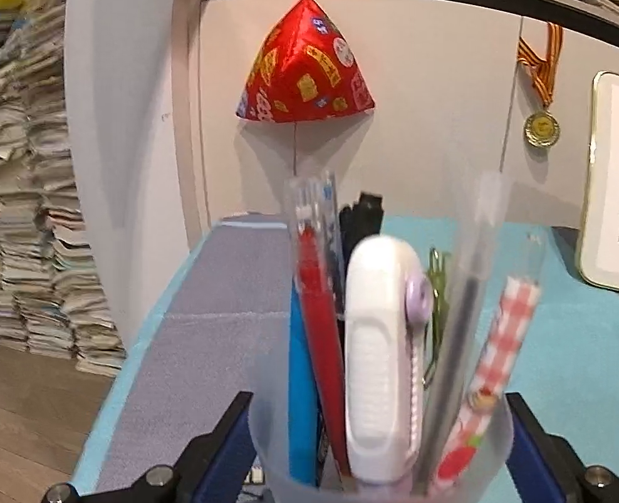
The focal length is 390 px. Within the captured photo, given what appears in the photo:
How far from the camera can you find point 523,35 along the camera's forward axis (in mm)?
485

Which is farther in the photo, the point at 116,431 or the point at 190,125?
the point at 190,125

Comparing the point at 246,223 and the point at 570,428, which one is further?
the point at 246,223

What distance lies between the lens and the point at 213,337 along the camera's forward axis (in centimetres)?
26.0

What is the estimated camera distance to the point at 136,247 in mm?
674

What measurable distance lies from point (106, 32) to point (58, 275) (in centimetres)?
60.9

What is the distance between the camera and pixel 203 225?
706 millimetres

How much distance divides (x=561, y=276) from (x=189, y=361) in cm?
34.3

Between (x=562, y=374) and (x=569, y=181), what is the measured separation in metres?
0.529

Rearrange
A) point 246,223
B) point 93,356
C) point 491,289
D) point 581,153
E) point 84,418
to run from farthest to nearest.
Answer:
point 93,356, point 84,418, point 581,153, point 246,223, point 491,289

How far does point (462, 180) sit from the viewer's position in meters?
0.616

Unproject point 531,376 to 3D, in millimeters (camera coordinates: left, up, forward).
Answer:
(-144, -80, 211)

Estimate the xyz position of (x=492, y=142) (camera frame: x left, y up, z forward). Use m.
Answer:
(-0.298, 0.193, 0.577)

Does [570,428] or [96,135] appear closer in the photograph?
[570,428]

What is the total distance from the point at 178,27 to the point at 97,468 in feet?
1.921

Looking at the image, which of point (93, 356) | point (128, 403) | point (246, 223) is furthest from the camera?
point (93, 356)

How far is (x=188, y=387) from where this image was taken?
218mm

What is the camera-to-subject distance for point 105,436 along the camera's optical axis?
182 mm

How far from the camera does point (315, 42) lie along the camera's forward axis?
0.448m

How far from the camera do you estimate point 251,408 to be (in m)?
0.095

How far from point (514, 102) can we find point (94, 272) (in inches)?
36.81

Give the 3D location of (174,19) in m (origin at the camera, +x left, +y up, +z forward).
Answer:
(0.224, 0.358, 0.490)

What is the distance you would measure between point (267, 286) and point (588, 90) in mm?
629
